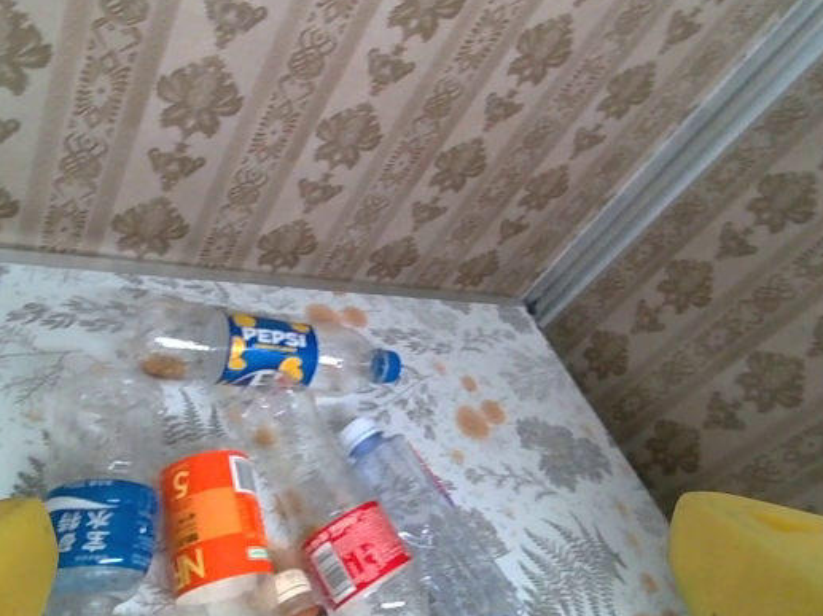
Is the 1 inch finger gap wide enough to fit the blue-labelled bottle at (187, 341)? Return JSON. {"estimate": false}
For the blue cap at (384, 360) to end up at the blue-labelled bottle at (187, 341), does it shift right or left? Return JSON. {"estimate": "left"}
